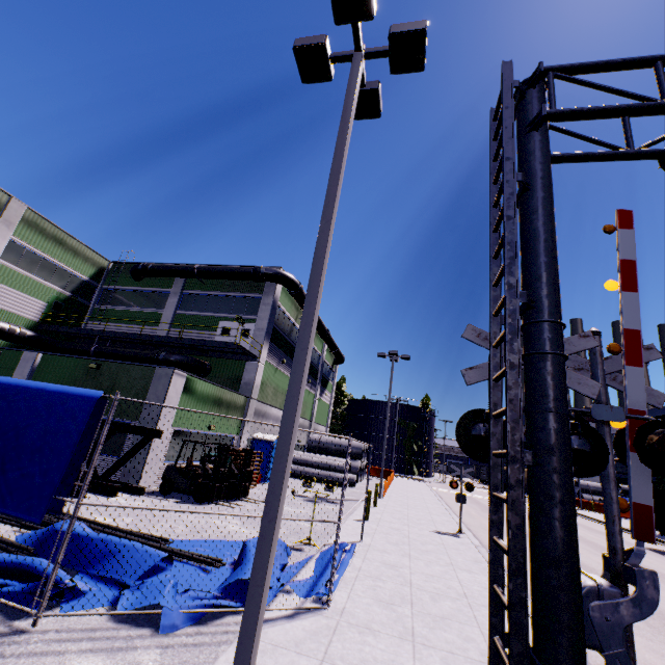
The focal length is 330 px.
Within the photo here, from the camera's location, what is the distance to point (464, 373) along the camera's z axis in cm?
475

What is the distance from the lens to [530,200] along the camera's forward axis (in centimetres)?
468

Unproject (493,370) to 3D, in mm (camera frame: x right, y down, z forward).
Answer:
(2182, 516, 4520)

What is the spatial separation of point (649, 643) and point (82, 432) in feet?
41.3

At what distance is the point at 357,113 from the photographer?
728 cm

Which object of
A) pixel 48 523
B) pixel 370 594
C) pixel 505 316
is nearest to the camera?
pixel 505 316

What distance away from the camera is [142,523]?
9656 millimetres

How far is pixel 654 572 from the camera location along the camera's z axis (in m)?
3.98

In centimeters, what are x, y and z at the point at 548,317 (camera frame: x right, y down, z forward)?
(262, -18, 404)

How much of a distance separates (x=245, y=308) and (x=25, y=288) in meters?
15.0

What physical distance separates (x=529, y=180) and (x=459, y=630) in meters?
7.76

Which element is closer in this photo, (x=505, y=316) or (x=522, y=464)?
(x=522, y=464)

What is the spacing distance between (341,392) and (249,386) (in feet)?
147

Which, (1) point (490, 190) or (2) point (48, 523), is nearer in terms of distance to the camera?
(1) point (490, 190)

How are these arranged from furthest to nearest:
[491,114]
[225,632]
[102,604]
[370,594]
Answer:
[370,594] > [491,114] > [225,632] > [102,604]

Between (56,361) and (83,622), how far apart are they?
15827mm

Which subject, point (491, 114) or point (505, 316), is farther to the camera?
point (491, 114)

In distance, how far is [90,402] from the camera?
5.40 metres

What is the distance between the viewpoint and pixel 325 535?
37.7 feet

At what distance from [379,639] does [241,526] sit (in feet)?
22.7

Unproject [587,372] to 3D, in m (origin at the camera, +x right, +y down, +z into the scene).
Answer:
(4.05, 0.64, 5.28)

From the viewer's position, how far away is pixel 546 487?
11.4 feet

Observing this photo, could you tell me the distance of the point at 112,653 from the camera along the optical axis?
4.31 m
